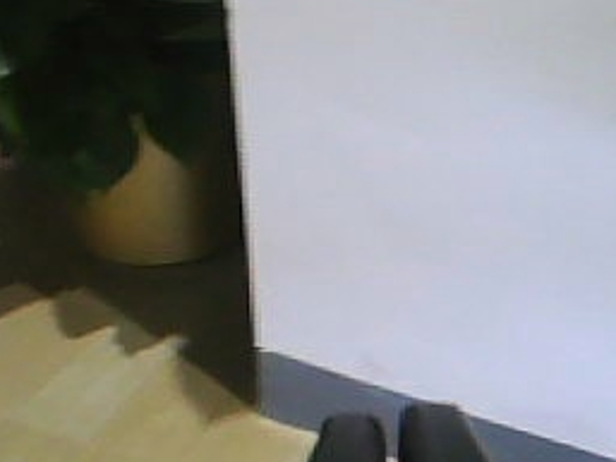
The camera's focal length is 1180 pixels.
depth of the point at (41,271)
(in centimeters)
Around 190.6 centimeters
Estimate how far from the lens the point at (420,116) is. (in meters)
Around 1.221 meters
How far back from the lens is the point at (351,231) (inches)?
Around 53.1 inches
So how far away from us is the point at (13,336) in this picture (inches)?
Around 69.4 inches
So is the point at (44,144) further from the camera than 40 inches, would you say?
Yes
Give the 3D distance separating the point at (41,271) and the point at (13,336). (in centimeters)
Around 16.8 centimeters
